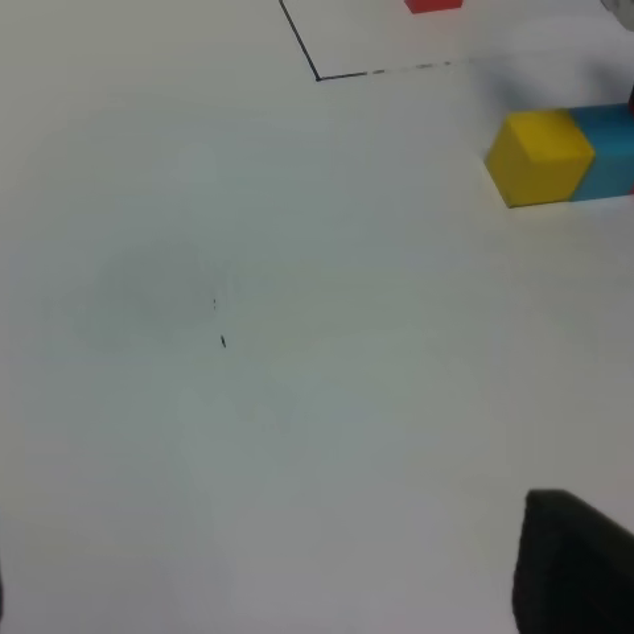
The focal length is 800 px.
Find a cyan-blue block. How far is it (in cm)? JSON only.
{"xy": [616, 135], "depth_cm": 45.7}
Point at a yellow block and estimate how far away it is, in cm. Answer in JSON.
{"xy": [540, 157], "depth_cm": 44.5}
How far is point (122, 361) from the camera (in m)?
0.399
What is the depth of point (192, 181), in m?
0.473
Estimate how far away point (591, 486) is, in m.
0.375
